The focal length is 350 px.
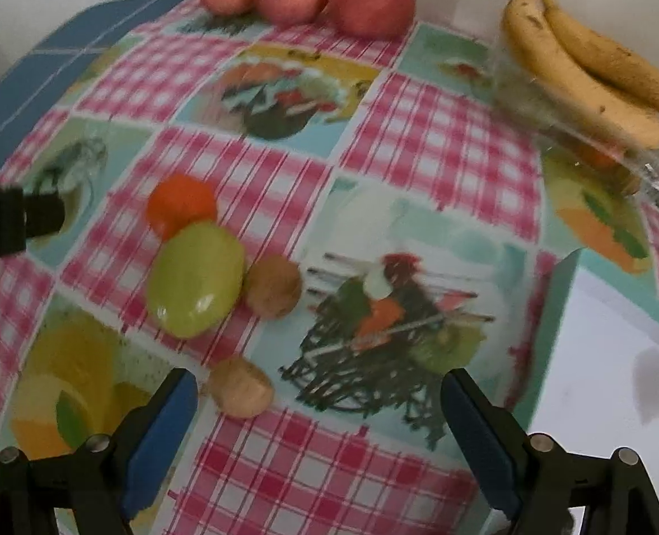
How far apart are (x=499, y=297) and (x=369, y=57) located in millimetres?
219

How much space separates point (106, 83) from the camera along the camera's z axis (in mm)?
236

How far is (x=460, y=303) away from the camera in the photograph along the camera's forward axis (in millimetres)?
163

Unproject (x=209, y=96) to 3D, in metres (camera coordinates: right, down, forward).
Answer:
(-0.086, -0.126, 0.218)

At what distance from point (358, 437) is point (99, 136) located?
0.266 m

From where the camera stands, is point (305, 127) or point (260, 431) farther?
point (305, 127)

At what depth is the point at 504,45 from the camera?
0.181 m

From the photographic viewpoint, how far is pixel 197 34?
26.8 centimetres

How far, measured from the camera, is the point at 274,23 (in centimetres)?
27.4

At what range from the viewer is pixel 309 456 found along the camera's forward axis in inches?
5.17

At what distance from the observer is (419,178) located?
18.9 centimetres

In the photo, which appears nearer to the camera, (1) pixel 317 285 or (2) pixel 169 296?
(2) pixel 169 296

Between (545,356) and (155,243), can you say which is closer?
(545,356)

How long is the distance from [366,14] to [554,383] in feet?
0.989

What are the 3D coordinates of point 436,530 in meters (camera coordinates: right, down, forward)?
(0.050, 0.118, 0.117)

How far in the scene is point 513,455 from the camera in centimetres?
6.4

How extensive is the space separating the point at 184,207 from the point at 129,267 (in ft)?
0.171

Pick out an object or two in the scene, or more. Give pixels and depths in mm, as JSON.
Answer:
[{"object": "green fruit", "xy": [195, 286], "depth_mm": 128}]
